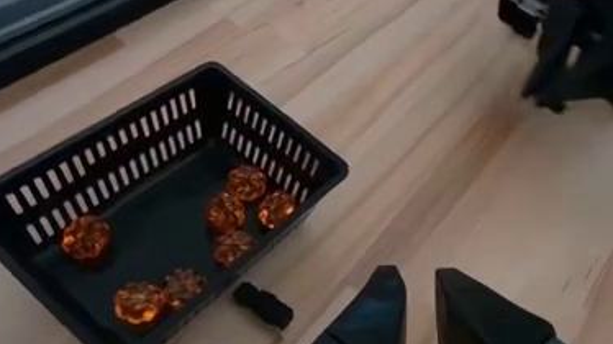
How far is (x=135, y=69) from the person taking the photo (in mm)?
401

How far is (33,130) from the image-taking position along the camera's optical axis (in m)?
0.357

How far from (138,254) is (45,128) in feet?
0.363

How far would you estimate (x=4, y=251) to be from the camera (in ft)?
0.813

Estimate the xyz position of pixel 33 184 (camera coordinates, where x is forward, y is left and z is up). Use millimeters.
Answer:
(282, 133, -7)

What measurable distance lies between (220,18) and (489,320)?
40.9cm

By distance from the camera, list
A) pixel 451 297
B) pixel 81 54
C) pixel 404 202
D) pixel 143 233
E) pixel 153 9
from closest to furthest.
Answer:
pixel 451 297 < pixel 143 233 < pixel 404 202 < pixel 81 54 < pixel 153 9

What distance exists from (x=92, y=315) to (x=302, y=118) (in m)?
0.189

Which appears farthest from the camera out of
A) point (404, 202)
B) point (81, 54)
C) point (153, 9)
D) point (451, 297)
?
point (153, 9)

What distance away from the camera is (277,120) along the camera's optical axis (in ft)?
1.047

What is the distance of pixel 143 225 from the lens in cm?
32.4

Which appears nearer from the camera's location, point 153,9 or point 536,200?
point 536,200

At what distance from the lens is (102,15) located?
40.6cm

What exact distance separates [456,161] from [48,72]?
11.39 inches

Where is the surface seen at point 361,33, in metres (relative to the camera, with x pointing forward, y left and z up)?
(0.463, -0.049, 0.119)

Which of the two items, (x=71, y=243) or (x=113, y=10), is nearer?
(x=71, y=243)

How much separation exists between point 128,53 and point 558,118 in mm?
345

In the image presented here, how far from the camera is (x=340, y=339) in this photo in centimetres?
7.2

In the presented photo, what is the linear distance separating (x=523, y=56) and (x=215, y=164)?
1.003 ft

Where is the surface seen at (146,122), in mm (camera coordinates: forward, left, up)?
(318, 89, 28)

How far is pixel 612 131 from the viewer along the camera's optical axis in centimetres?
43.5

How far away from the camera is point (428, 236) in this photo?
0.344 metres

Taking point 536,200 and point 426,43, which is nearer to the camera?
point 536,200
